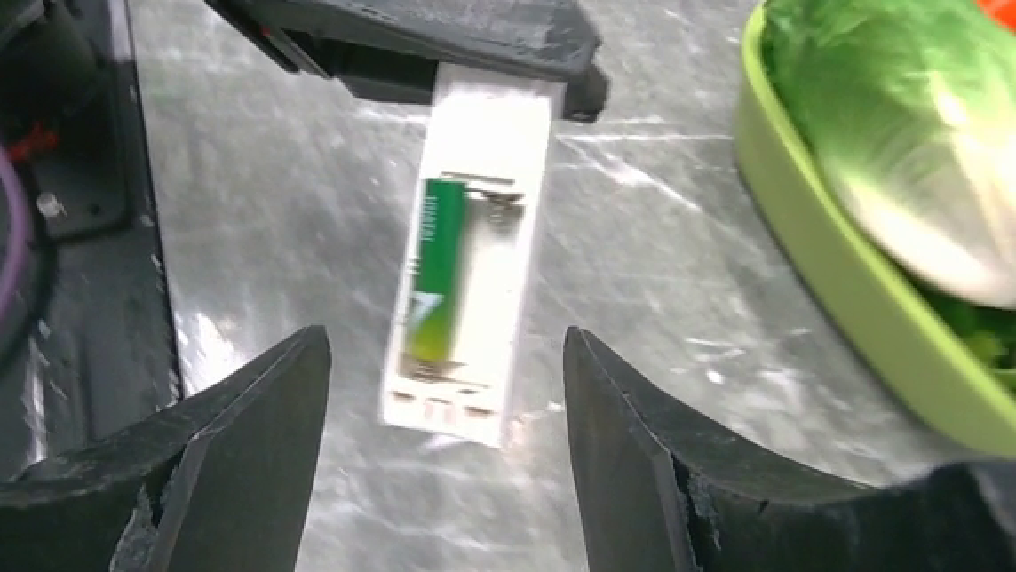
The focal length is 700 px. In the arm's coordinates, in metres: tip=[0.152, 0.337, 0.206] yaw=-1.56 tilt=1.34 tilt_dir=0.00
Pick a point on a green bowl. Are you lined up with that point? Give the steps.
Green bowl: at (965, 400)
Where the gripper would land, going straight down: (442, 369)
Offset right in the image ≈ 0.219 m
Offset up in the image ≈ 0.029 m (measured parallel to the ground, though from here the point appears below the landing spot)
Image right, in the arm's axes = (cos(yaw), sin(yaw)) = (cos(-1.56), sin(-1.56)) = (0.011, -1.000)
Image up, in the arm's axes = (-sin(yaw), cos(yaw)) = (1.000, 0.011)
Move = offset right · image right + offset up · image up = 0.219 · (0.011, -1.000) + 0.029 · (1.000, 0.011) = (0.031, -0.219) m
Target = tip + move = (0.152, 0.337) + (0.031, -0.219) = (0.183, 0.118) m
Distance to move = √(0.031² + (-0.219)²) = 0.221 m
Lined up (within 0.02 m)? 0.221 ≥ 0.02, so no
